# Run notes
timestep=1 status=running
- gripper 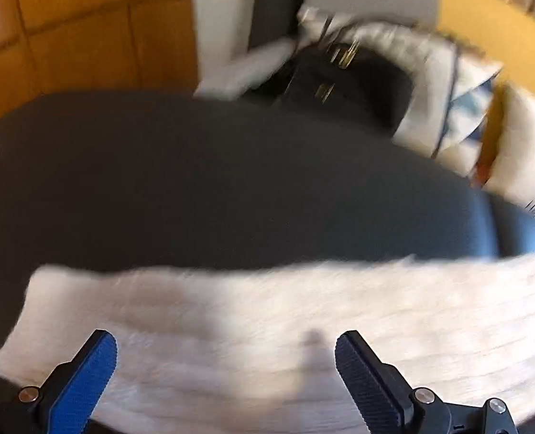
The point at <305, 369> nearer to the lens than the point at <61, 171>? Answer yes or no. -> Yes.
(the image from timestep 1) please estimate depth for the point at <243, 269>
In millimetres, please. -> Maybe 204mm.
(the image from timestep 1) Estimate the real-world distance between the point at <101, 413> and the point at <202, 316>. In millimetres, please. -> About 91mm apart.
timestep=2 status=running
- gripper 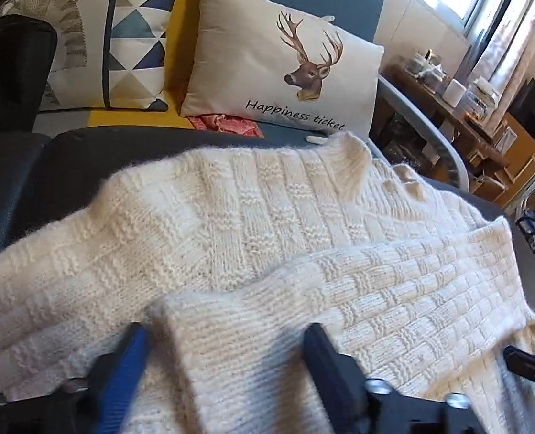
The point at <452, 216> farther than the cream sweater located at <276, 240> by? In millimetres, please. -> Estimated 122mm.
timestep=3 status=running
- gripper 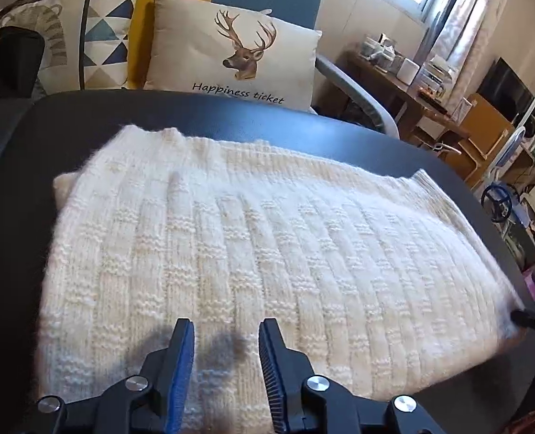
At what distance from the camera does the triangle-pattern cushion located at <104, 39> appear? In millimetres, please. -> Its depth is about 555mm.
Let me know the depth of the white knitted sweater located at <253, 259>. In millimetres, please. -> It's 170mm away.
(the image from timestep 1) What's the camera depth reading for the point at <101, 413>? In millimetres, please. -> The camera is 124mm from the point at <101, 413>.
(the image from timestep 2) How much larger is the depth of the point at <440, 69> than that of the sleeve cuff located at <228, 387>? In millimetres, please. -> The point at <440, 69> is 926mm farther back.
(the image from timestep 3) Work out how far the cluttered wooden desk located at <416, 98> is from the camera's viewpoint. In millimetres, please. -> 1074mm from the camera.
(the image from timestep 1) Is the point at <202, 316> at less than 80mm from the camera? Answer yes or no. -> No.
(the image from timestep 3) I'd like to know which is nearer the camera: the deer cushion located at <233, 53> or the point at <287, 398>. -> The point at <287, 398> is closest.
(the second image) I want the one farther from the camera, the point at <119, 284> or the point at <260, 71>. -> My answer is the point at <260, 71>.
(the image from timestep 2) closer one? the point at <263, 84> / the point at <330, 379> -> The point at <330, 379>, I think.
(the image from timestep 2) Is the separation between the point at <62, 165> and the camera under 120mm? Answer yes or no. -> No.
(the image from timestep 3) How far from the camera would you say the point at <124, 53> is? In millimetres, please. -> Maybe 626mm.
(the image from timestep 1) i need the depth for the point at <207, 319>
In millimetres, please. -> Around 174mm.
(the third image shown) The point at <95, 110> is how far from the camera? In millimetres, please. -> Approximately 298mm.
